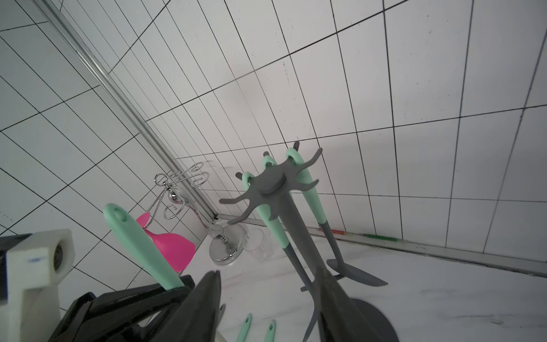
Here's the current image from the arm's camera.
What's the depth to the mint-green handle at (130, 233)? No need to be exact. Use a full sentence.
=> Seen from the camera, the mint-green handle at (130, 233) lies at a depth of 16cm.
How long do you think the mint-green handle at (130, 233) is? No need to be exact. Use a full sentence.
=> The overall length of the mint-green handle at (130, 233) works out to 9cm.
